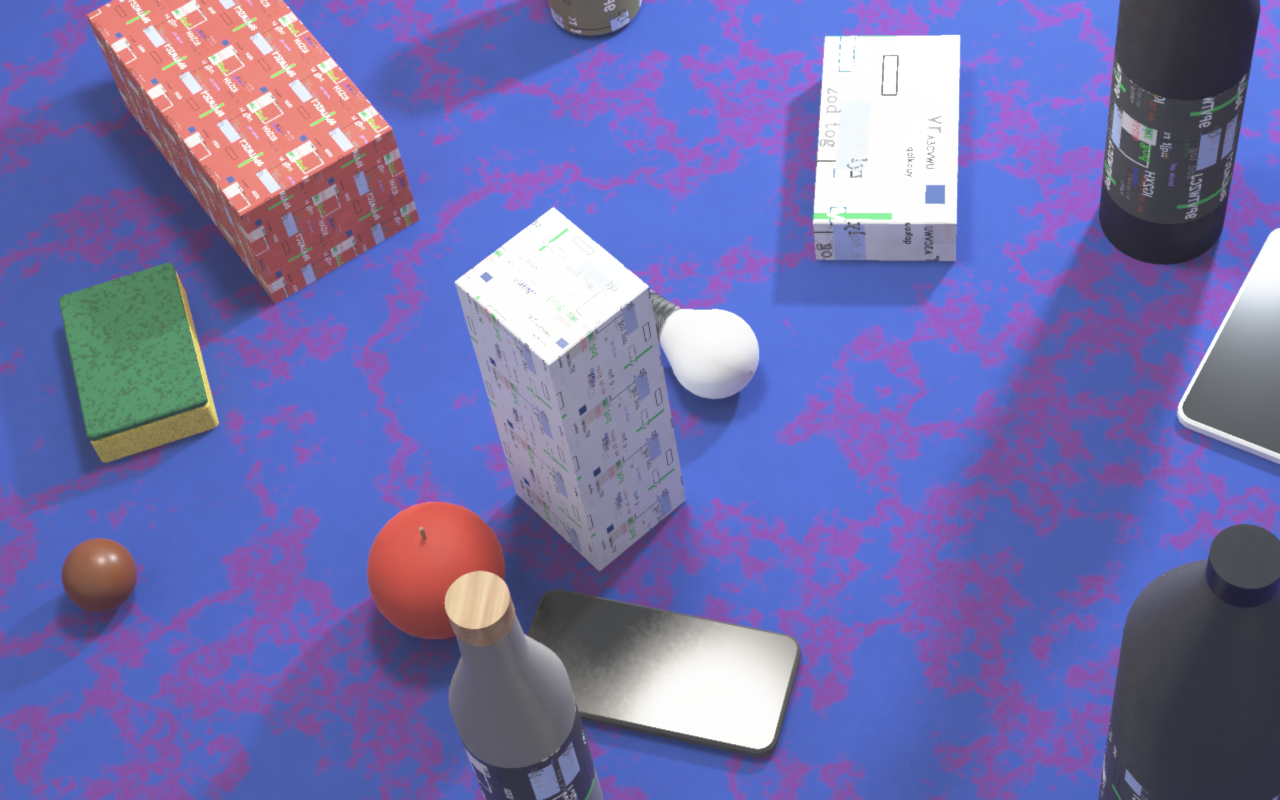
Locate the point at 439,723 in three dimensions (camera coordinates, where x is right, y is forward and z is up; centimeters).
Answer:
(-11.2, 124.5, -18.0)

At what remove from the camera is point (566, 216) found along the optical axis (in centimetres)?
144.0

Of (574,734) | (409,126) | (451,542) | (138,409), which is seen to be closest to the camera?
(574,734)

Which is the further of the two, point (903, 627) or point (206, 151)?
point (206, 151)

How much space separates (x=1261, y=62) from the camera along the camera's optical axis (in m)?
1.449

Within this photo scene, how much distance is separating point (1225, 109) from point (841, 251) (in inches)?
9.92

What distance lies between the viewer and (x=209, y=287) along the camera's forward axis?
143.9 centimetres

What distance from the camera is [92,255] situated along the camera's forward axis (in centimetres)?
146.4

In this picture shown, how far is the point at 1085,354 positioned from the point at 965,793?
294mm

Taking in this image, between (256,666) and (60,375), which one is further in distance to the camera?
(60,375)

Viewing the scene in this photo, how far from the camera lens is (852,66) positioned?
1434 mm

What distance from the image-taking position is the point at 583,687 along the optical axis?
1.239 meters

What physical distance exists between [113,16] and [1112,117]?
64.2 centimetres

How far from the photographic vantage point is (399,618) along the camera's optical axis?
1.236m

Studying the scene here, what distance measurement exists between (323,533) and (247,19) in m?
0.351

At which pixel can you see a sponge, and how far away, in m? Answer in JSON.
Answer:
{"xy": [137, 363], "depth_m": 1.371}

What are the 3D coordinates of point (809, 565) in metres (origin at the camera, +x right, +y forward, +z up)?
(0.097, 1.276, -0.094)

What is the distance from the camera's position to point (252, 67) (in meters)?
1.418
